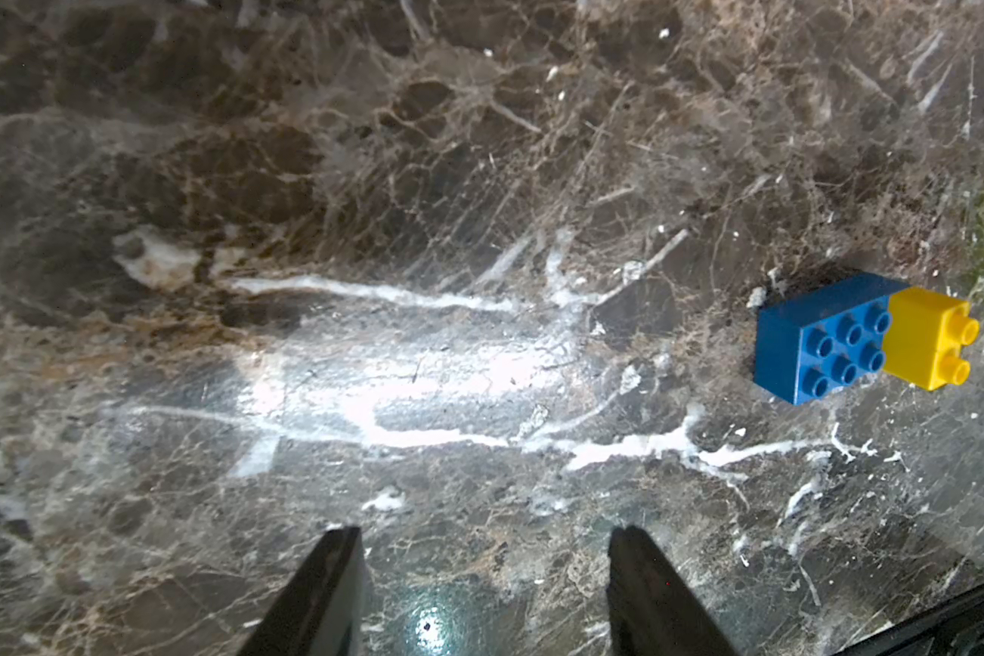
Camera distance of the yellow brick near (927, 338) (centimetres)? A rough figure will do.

Roughly 19cm.

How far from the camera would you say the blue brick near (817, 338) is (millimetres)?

Looks like 187mm.

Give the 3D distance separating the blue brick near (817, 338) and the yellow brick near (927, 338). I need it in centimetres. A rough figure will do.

Looks like 5cm.

